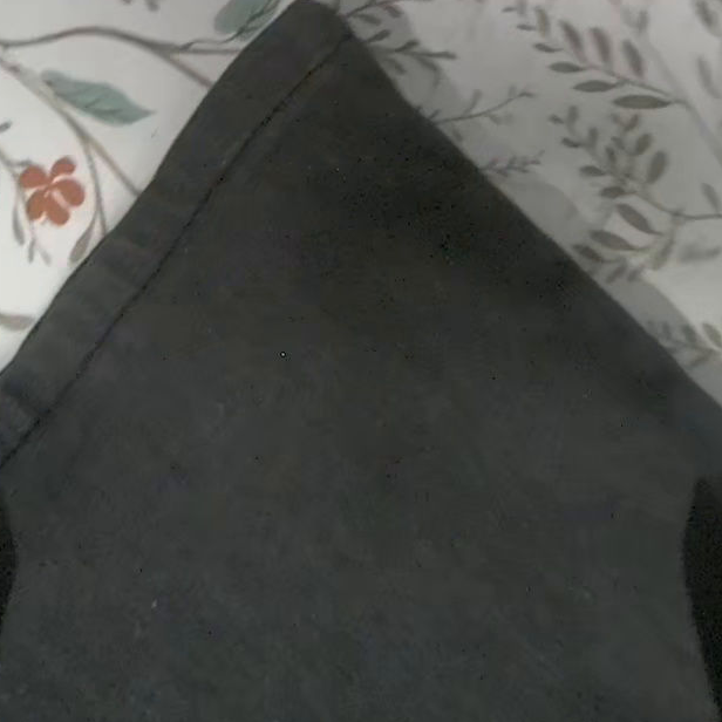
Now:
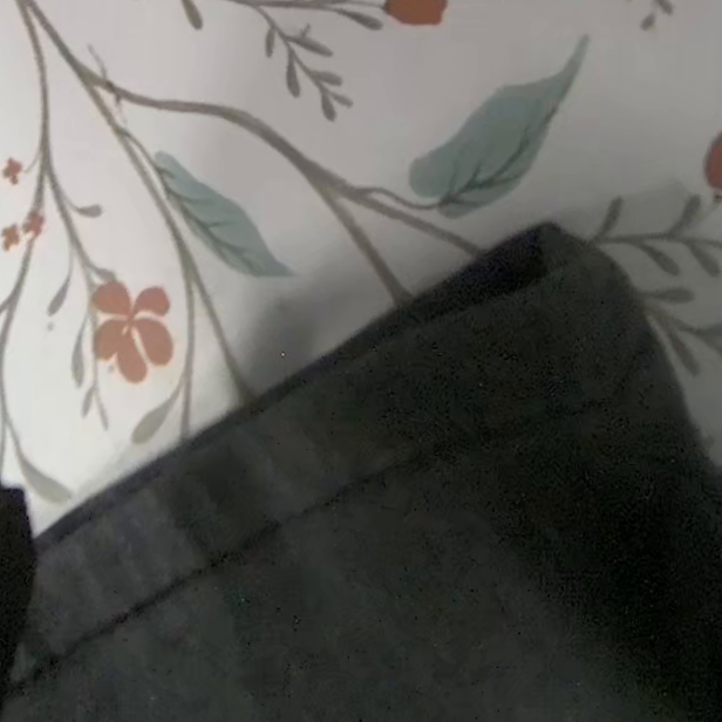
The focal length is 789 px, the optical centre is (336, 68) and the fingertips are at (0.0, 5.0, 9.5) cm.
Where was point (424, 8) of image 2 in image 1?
out of view
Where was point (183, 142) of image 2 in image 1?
[59, 58]
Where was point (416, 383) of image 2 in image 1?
[232, 103]
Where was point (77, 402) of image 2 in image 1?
[24, 255]
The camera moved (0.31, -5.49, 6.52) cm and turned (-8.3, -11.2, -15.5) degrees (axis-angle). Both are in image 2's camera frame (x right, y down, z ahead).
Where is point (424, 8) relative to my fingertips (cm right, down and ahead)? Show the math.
Match in image 1: out of view, so can't triangulate
Depth ≈ 12.5 cm
Right of the camera = (x - centre x) × depth / focal length = (424 - 336) × 12.5 / 789 = 1.4 cm
Down from the camera = (y - centre y) × depth / focal length = (8 - 68) × 12.5 / 789 = -1.0 cm
From the fingertips = (right, down, depth) - fingertips = (1.4, -1.0, 12.5) - (0.0, 5.0, 9.5) = (1.4, -6.0, 3.0) cm
Would closing now pinch that exact spot? no
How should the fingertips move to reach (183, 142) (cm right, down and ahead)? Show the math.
Match in image 1: (59, 58)
Lens distortion: small
With the camera's turn undone = (59, 58) rotated by (8.3, 11.2, 15.5) degrees = (246, -105)
Parallax in y = -105 - 142 = -247 px
Pixels from centre = -105 - 68 = -173 px
Depth = (focal length × move down - pixels from centre × move ahead) / parallax = (789 × (-5.49) - (-173) × 6.52) / (-247) = (-4331.61 - (-1127.96)) / (-247) = -3203.65 / (-247) = 13.0 cm
Right of the camera = (x - centre x) × depth / focal length = (183 - 336) × 13.0 / 789 = -2.5 cm
Down from the camera = (y - centre y) × depth / focal length = (142 - 68) × 13.0 / 789 = 1.2 cm
From the fingertips = (right, down, depth) - fingertips = (-2.5, 1.2, 13.0) - (0.0, 5.0, 9.5) = (-2.5, -3.8, 3.5) cm
Would closing now pinch that exact spot? no
